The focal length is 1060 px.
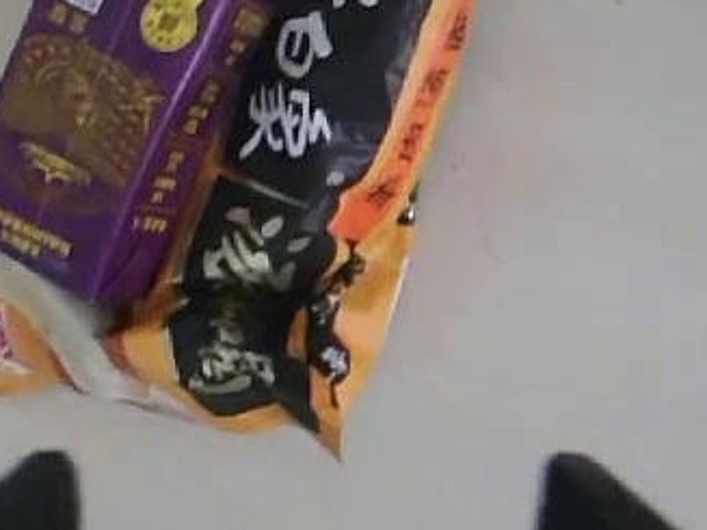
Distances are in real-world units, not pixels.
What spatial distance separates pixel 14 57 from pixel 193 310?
0.08 meters

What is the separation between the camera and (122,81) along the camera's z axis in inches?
9.85

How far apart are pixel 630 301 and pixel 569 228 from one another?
0.083ft

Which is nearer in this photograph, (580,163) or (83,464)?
(580,163)

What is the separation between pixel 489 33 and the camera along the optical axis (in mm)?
305

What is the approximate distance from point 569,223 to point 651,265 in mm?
24

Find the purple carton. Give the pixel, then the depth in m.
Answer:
(111, 109), 0.251 m

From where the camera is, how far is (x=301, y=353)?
259mm

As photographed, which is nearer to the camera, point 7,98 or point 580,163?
point 7,98

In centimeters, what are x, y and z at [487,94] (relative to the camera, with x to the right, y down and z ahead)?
(3.8, -4.9, 30.3)

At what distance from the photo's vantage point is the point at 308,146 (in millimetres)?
260

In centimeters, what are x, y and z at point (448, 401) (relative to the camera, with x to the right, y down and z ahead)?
(2.6, 3.8, 29.6)

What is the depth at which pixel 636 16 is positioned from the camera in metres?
0.29

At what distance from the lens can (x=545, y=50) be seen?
0.980 feet

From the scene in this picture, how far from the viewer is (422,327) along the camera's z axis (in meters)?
0.30

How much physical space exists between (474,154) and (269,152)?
0.07m

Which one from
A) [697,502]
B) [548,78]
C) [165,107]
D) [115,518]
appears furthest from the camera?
[115,518]

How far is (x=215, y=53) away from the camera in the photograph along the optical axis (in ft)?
0.82
